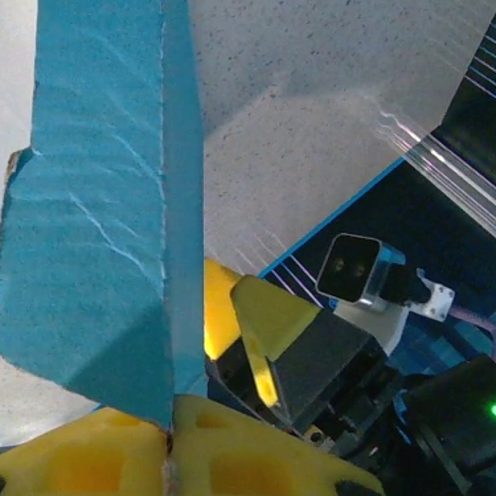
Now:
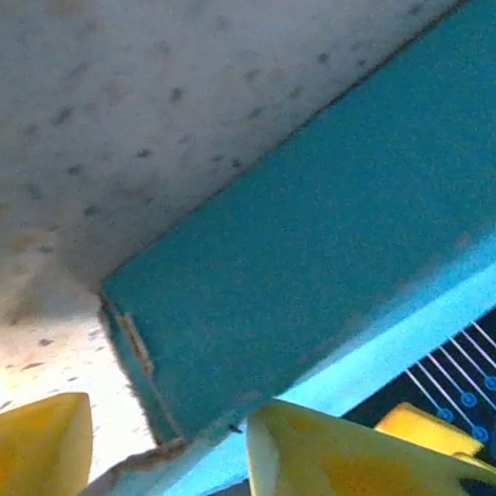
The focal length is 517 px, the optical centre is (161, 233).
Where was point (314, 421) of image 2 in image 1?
on the gripper
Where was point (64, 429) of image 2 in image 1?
on the gripper
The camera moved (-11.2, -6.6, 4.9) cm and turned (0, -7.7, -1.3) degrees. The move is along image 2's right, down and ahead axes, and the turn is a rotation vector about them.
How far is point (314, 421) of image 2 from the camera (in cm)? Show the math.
Match in image 1: it moves with the camera, so can't triangulate
Depth by eye ≈ 7.8 cm
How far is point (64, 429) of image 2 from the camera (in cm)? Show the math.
Match in image 1: it moves with the camera, so can't triangulate
Depth by eye ≈ 7.6 cm
